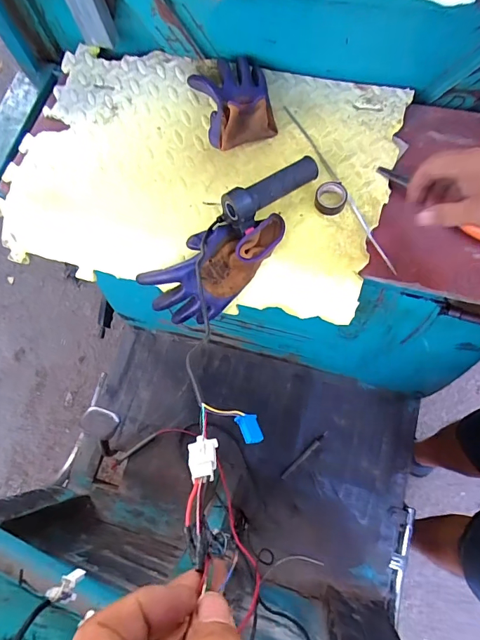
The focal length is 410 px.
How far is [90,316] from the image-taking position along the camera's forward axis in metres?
1.36

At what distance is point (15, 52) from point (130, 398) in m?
0.71

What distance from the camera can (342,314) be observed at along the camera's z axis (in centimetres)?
58.7

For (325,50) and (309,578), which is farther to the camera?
(309,578)

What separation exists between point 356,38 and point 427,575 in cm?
125.3

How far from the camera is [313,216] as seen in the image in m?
0.58

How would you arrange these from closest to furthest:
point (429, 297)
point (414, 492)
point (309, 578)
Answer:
point (429, 297), point (309, 578), point (414, 492)

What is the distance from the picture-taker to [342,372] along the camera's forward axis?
884mm

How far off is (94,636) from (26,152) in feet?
2.34

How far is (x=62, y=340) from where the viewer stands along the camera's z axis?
134.0cm

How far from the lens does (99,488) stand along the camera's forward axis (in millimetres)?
898

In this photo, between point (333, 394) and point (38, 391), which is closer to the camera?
point (333, 394)

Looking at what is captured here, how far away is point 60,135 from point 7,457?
3.294 feet

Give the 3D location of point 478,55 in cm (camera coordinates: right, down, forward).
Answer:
(33.0, -36.5, 55.9)

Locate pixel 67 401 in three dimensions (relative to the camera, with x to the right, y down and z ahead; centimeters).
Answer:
(-54.0, 25.4, 127.0)

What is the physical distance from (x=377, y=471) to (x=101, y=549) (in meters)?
0.56

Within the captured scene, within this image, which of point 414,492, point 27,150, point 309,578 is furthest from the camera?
point 414,492

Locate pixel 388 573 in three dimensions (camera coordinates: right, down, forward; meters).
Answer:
(0.292, 0.499, 0.797)

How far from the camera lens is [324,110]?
24.63 inches

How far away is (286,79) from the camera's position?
0.65 metres

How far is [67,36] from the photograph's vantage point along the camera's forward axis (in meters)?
0.71

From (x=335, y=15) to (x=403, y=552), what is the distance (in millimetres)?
931

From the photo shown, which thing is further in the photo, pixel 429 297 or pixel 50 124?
pixel 50 124
